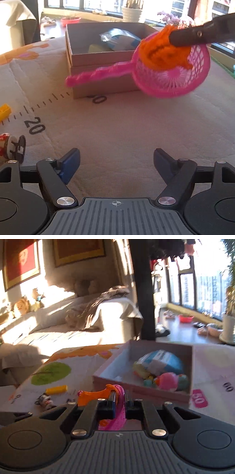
farther object (the orange toy located at (164,52) | the play mat located at (138,132)) = play mat
distance between the cardboard box located at (93,58) and pixel (46,87) (cm) = 10.3
the cardboard box located at (93,58) camera depth (cm) = 21.1
straight-line distance the play mat located at (138,132) to the orange toy located at (164,52) (cm) = 10.5
Euclidean pixel (167,19)–pixel (183,42) (cm) = 182.3
